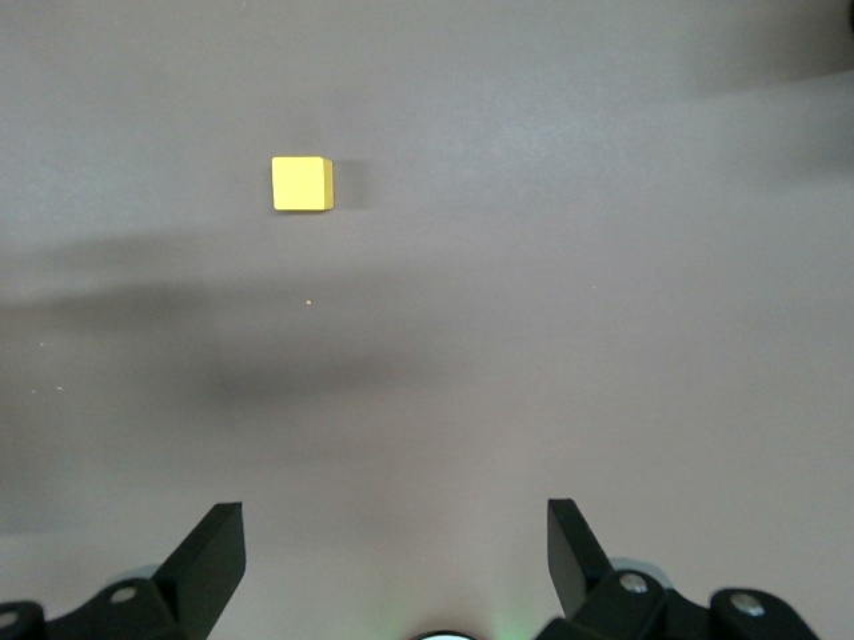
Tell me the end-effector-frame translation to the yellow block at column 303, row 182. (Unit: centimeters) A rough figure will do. left: 11, up: 15, forward: 35
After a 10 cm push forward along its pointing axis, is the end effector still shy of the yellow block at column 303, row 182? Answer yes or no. yes
